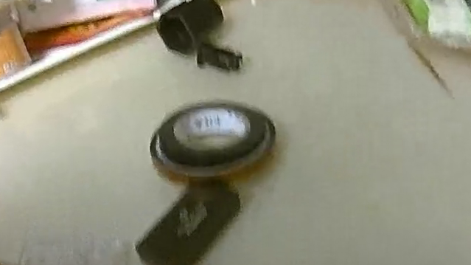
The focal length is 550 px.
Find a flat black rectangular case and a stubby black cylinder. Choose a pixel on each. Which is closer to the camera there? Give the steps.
Flat black rectangular case: pixel (191, 226), depth ≈ 33.5 cm
Stubby black cylinder: pixel (186, 24), depth ≈ 46.0 cm
Compare the depths: 33.5 < 46.0
Closer to the camera: flat black rectangular case
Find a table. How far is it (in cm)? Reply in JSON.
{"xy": [412, 134], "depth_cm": 38.0}
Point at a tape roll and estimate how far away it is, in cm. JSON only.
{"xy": [212, 134], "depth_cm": 37.7}
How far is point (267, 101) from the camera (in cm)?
42.8
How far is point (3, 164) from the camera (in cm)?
43.0
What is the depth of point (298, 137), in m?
0.396
